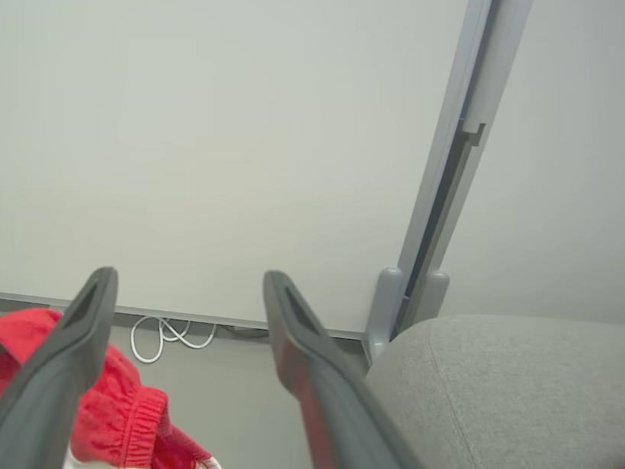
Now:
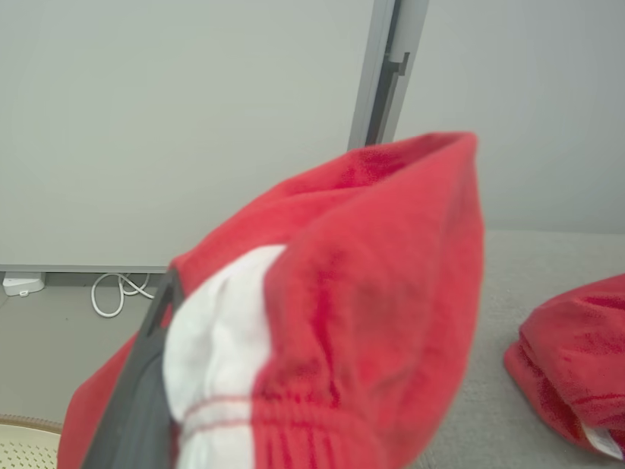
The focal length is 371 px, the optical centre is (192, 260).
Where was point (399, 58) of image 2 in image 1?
[474, 129]
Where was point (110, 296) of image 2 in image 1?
[149, 341]
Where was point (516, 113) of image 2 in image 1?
[596, 191]
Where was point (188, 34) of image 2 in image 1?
[257, 95]
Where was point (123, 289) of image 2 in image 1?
[163, 335]
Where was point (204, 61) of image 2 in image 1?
[270, 121]
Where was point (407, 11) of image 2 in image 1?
[485, 83]
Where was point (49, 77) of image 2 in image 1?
[118, 126]
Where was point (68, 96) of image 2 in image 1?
[133, 145]
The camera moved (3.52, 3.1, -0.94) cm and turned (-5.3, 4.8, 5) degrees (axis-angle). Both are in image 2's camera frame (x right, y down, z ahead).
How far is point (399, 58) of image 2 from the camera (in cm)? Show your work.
In image 1: (474, 129)
Lens distortion: too large to triangulate
Estimated depth ≈ 55.9 cm
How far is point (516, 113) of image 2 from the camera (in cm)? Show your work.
In image 1: (596, 191)
Lens distortion: too large to triangulate
Estimated depth ≈ 58.3 cm
